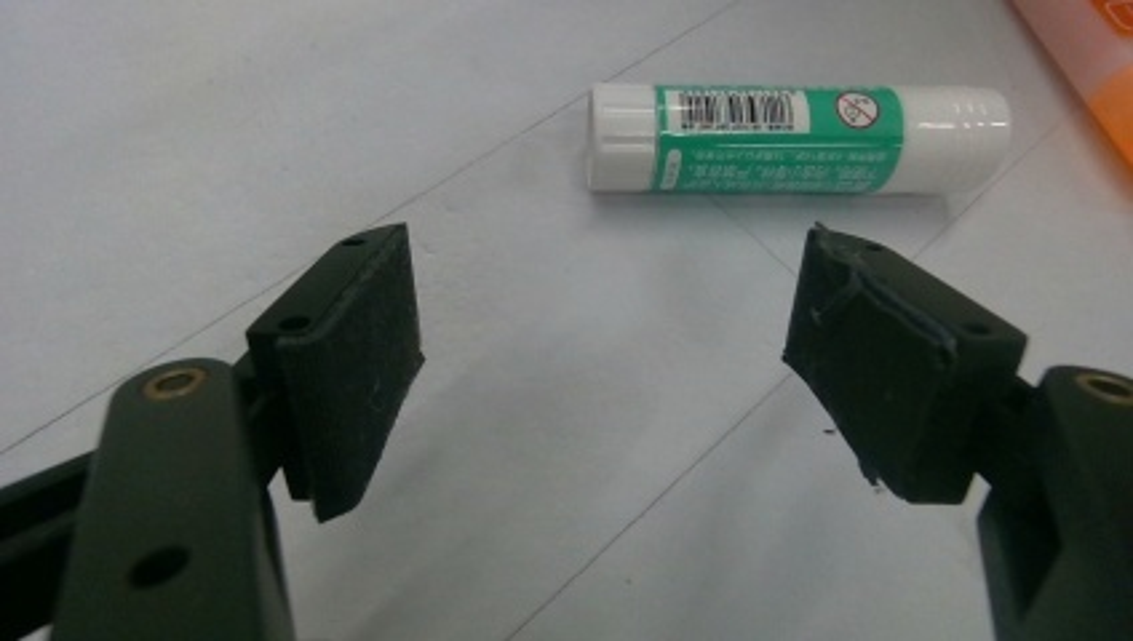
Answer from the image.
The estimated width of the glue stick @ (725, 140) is 23 mm.
